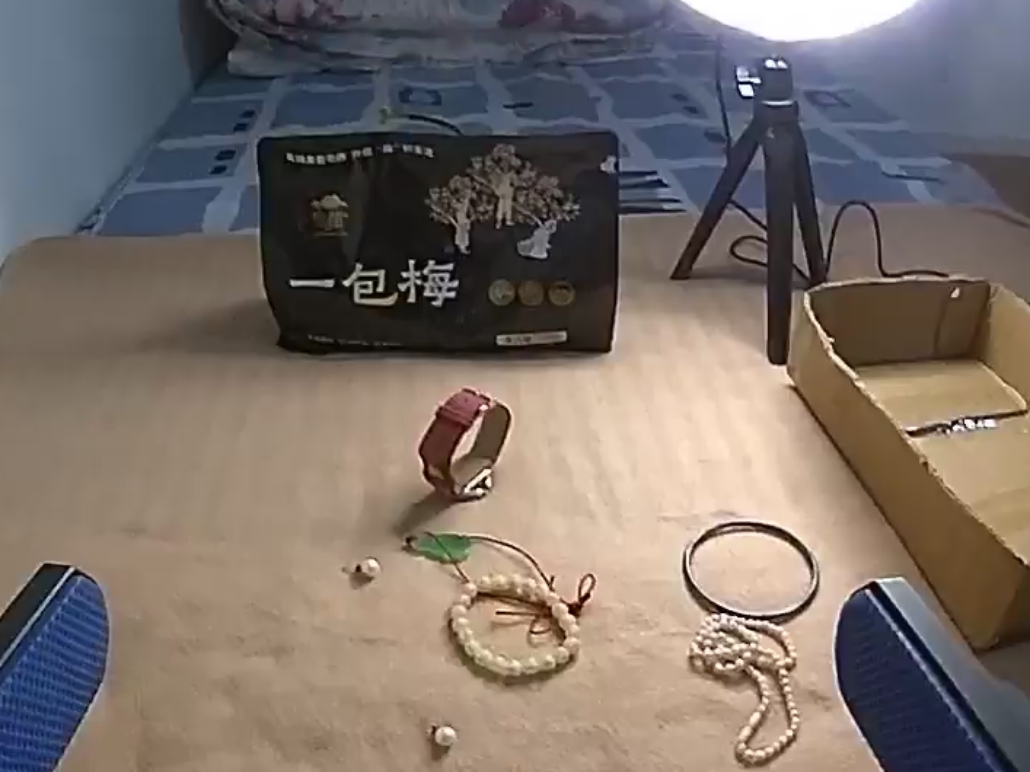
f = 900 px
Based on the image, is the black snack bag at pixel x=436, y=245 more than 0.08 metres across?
Yep
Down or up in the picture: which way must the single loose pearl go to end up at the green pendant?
Up
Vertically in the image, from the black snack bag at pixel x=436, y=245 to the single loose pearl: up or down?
Down
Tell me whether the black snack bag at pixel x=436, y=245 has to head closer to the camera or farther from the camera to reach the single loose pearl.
Closer
